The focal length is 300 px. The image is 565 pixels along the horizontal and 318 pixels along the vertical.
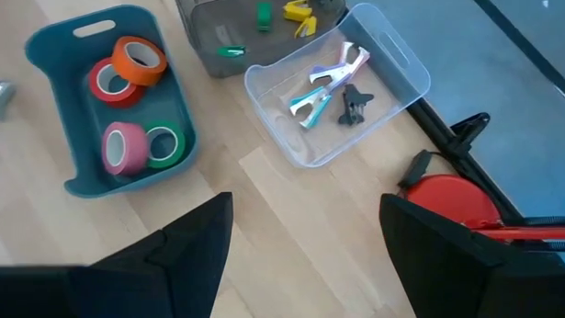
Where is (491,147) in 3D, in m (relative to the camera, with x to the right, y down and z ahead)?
(0.972, -0.054, 1.374)

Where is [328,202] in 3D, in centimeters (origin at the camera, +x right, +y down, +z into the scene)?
(6.1, 5.8, 39.9)

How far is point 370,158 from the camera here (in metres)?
0.415

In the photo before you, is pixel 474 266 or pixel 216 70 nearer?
pixel 474 266

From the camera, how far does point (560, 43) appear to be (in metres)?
1.530

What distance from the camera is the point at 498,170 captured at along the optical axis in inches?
53.31

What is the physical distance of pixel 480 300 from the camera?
6.1cm

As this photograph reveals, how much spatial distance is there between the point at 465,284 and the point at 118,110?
426 millimetres

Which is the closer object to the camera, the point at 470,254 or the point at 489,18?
the point at 470,254

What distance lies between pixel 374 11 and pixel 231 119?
0.752 ft

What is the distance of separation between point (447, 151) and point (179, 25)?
420mm

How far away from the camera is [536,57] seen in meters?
1.501

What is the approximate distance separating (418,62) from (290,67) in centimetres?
16.6

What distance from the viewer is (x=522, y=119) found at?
1.419 meters

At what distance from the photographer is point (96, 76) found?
371mm

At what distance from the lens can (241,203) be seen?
15.30 inches

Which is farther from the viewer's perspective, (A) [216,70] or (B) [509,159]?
(B) [509,159]
